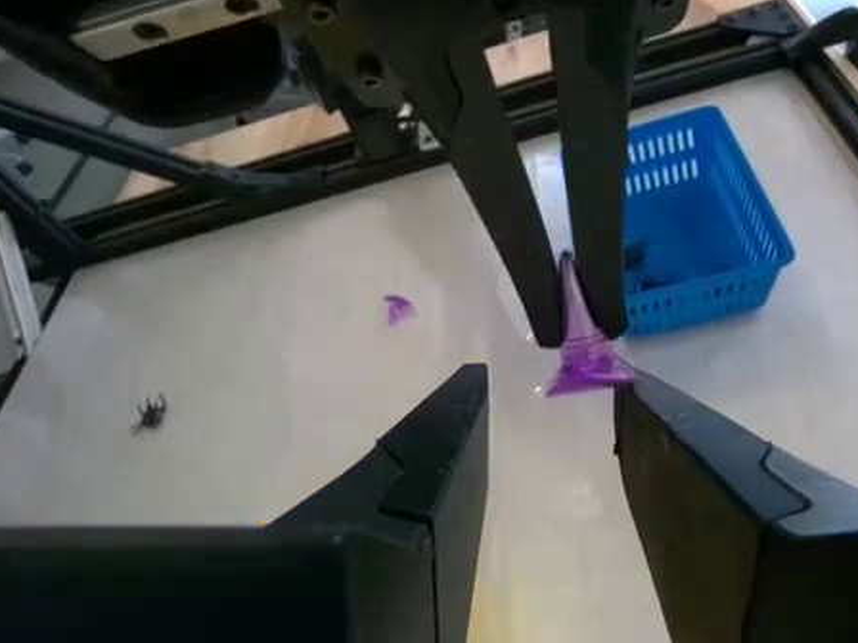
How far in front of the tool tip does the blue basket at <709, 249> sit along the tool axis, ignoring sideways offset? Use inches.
12.2 inches

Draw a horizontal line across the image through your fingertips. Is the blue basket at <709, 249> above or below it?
above

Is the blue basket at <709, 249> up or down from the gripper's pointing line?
down

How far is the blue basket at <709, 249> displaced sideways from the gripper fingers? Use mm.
right 124 millimeters

